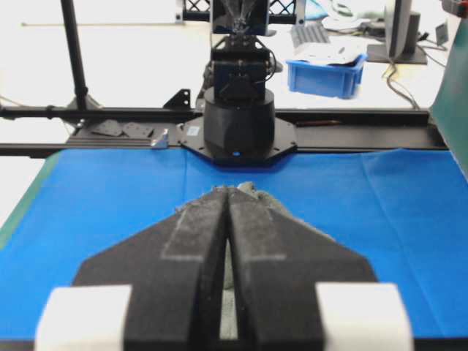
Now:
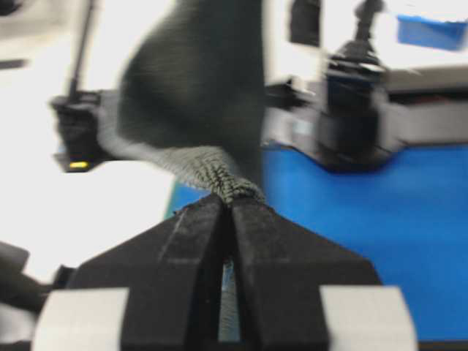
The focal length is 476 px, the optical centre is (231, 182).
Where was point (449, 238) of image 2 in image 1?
[345, 217]
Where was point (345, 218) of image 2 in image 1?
hidden
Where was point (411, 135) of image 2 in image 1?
[302, 144]
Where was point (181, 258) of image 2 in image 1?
on the gripper
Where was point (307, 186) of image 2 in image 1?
[193, 177]
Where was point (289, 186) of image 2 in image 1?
[172, 178]
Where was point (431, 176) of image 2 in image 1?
[324, 171]
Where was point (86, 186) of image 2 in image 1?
out of view
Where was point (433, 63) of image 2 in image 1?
[323, 106]
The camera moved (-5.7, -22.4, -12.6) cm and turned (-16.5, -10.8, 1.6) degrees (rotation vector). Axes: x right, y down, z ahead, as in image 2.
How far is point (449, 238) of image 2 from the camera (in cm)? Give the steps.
Match in image 1: (345, 217)
Lens distortion: small
With the camera's turn undone = (345, 217) rotated by (16.5, 10.8, -1.6) degrees = (449, 71)
Shift in y = 71 - 238 = -167 px
Pixels from centre = 71 - 182 = -111 px
Depth = (focal length * move down - pixels from centre * move ahead) / shift = (476 * (-22.4) - (-111) * (-12.6)) / (-167) = (-10662.4 - 1398.6) / (-167) = -12061 / (-167) = 72.2 cm
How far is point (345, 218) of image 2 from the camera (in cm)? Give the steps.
Match in image 1: hidden, so can't triangulate
Depth by eye ≈ 77.1 cm
